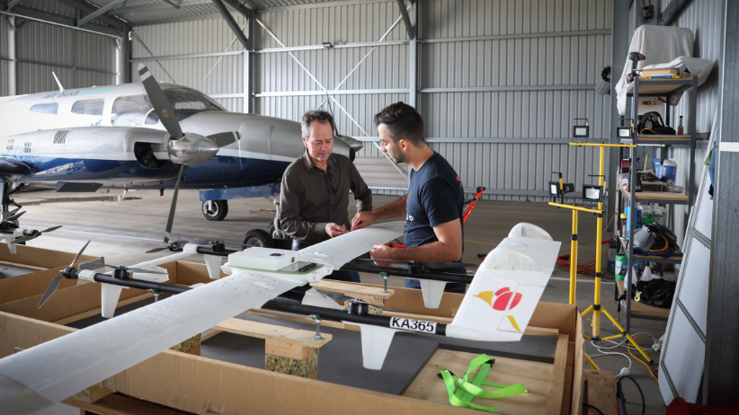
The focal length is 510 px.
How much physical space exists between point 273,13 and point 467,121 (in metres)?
8.52

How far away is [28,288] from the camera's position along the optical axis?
3777mm

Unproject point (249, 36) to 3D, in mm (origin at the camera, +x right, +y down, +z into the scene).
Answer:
(-4556, -6502, 19337)

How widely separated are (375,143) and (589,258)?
11.1m

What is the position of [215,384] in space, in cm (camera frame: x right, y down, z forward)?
(-57, 65, 187)

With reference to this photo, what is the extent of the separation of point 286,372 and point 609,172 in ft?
30.9

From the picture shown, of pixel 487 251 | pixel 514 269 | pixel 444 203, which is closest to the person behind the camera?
pixel 514 269

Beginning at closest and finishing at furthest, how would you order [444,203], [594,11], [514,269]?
1. [514,269]
2. [444,203]
3. [594,11]

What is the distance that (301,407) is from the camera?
1739mm

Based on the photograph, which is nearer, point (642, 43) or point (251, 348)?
point (251, 348)

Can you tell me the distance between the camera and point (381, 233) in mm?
3092

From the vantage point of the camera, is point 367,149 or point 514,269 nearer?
point 514,269

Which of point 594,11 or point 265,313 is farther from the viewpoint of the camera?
point 594,11

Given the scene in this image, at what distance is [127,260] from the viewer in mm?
7041

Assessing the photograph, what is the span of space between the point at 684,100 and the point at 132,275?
7.44 meters

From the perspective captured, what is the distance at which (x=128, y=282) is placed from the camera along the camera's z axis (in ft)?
7.52

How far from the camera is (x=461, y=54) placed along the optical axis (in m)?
16.9

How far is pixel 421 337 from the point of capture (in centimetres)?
277

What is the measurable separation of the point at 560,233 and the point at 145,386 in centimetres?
921

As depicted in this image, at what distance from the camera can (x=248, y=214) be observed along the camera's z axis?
504 inches

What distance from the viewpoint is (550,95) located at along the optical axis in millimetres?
15955

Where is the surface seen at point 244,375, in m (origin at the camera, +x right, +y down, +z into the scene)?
(-0.44, 0.60, 1.81)

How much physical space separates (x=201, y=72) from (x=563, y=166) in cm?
1431
